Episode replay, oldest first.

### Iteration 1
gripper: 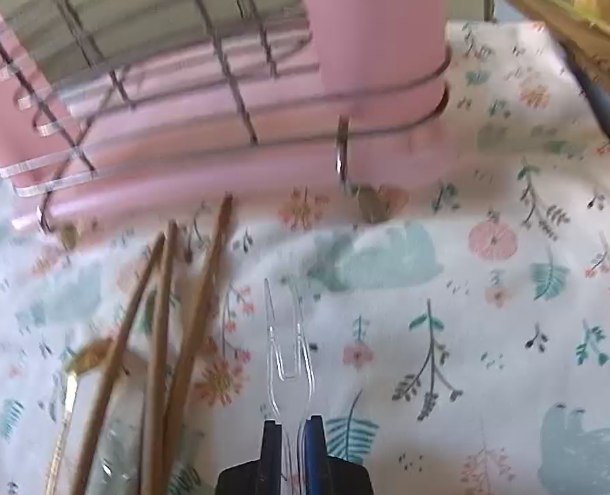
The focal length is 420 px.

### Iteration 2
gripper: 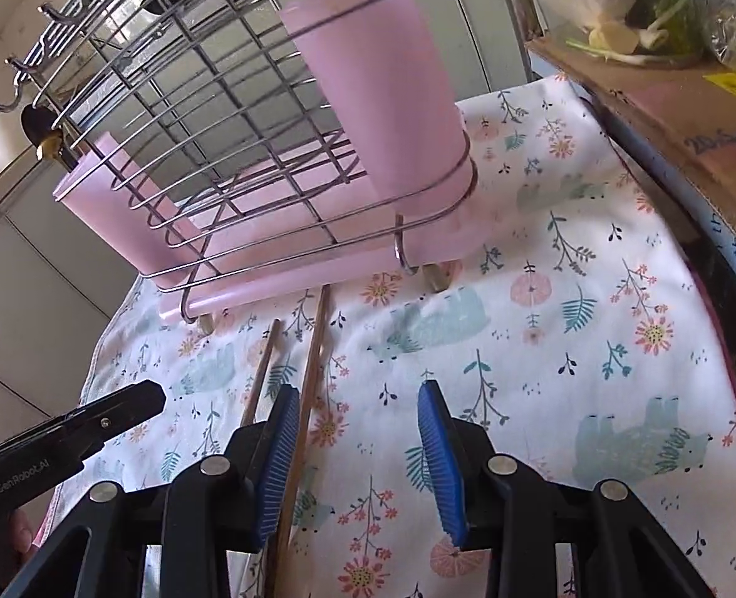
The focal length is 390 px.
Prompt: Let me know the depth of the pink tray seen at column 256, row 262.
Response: The camera is 25.2 cm from the pink tray seen at column 256, row 262.

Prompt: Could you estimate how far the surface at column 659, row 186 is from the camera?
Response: Estimated at 21.8 cm.

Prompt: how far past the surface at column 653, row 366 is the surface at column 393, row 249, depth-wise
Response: About 7.2 cm.

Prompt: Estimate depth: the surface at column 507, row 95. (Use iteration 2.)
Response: I'd say 29.2 cm.

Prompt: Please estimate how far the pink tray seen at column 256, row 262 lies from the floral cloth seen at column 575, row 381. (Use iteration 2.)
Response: Close to 20.5 cm.

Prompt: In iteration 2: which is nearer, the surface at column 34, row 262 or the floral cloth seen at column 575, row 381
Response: Going with the floral cloth seen at column 575, row 381.

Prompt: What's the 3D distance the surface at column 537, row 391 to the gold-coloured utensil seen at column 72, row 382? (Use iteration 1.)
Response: 20.5 cm or so.

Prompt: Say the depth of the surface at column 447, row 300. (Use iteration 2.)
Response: It's 21.6 cm away.

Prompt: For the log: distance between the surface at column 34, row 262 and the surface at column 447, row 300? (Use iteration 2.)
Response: Around 104.6 cm, point to point.

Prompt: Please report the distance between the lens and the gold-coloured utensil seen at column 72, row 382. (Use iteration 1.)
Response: Around 17.3 cm.

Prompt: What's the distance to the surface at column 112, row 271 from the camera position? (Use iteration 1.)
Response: Estimated at 20.7 cm.

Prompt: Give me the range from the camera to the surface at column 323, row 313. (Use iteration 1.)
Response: Maybe 16.6 cm.

